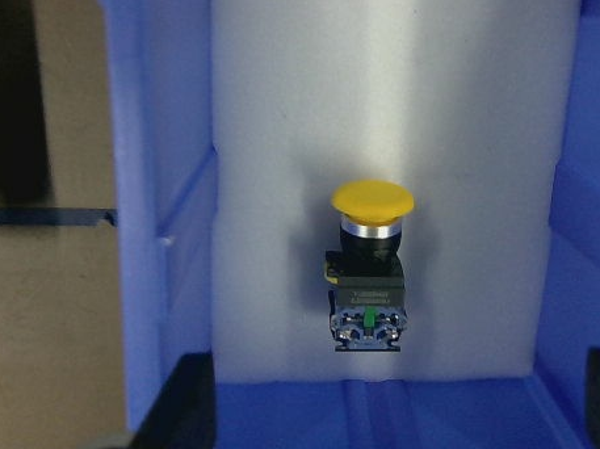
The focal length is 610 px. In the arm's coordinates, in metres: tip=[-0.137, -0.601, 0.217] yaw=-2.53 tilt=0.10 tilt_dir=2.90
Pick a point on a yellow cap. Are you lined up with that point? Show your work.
Yellow cap: at (370, 202)
Spot straight below the gripper: (354, 198)
Offset right in the picture ≈ 0.008 m
Offset up in the picture ≈ -0.002 m
Picture right, in the arm's axes = (cos(yaw), sin(yaw)) = (cos(-2.53), sin(-2.53)) = (-0.819, -0.574)
Picture up, in the arm's axes = (-sin(yaw), cos(yaw)) = (0.574, -0.819)
Move = offset right · picture right + offset up · picture up = 0.008 · (-0.819, -0.574) + (-0.002) · (0.574, -0.819) = (-0.008, -0.003) m
Goal = tip + move = (-0.137, -0.601) + (-0.008, -0.003) = (-0.145, -0.604) m
Distance to move = √((-0.008)² + (-0.003)²) = 0.009 m
Lined up (within 0.02 m)? 0.009 < 0.02, so yes
